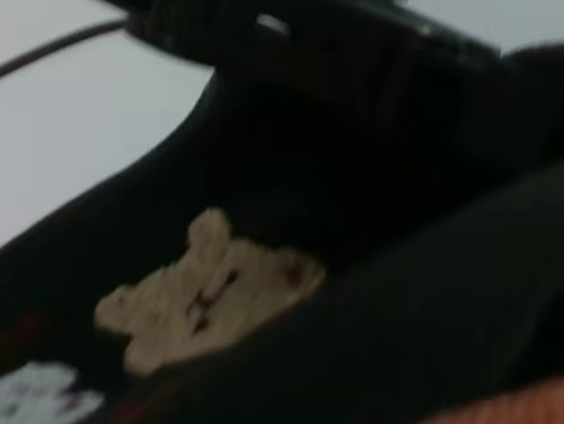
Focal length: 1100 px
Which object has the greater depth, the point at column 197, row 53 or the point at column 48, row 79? point at column 48, row 79
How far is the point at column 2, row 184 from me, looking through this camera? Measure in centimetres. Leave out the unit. 82.9
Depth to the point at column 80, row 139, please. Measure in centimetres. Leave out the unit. 84.7
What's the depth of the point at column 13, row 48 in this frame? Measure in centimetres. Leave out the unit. 78.4
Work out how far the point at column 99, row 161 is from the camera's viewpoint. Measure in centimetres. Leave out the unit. 86.5
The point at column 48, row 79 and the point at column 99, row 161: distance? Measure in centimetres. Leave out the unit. 8.5
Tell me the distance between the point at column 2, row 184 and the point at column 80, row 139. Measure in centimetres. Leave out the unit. 6.6
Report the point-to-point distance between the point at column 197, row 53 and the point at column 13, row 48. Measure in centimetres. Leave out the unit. 60.5
